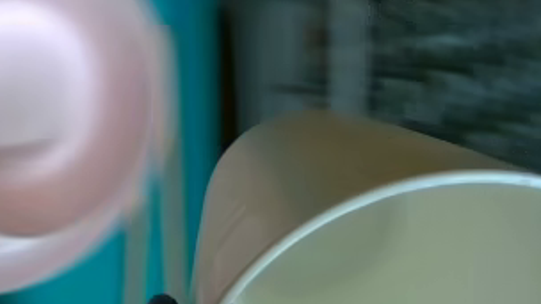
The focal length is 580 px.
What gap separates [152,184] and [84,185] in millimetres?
55

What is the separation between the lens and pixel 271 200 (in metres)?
0.10

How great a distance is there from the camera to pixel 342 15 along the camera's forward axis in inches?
11.60

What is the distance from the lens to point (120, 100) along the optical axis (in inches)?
11.98

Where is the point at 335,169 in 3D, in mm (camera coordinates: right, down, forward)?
(11, 3, 105)

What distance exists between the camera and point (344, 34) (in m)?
0.30

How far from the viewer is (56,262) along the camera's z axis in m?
0.29

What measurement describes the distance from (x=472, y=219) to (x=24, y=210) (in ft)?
0.70

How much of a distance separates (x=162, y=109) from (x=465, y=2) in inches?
11.69

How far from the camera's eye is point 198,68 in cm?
34.2

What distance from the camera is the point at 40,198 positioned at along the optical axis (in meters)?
0.28

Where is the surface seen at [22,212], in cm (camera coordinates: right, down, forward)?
(-12.2, 3.0, 27.2)

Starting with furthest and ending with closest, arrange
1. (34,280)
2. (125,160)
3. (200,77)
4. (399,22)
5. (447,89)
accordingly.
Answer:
(447,89) → (399,22) → (200,77) → (125,160) → (34,280)

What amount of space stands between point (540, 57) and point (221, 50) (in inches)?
14.63

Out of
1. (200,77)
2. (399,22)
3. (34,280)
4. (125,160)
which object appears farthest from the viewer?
(399,22)

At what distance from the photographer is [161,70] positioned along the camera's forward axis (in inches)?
13.10

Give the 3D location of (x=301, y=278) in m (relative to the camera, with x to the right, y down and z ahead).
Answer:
(0.007, 0.033, 0.156)

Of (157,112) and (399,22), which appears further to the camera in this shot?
(399,22)

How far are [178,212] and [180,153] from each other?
0.127 feet

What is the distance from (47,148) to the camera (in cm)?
28.6

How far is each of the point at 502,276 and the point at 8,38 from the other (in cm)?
22.8

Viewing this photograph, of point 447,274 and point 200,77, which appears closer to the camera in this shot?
point 447,274

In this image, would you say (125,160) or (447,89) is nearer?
(125,160)
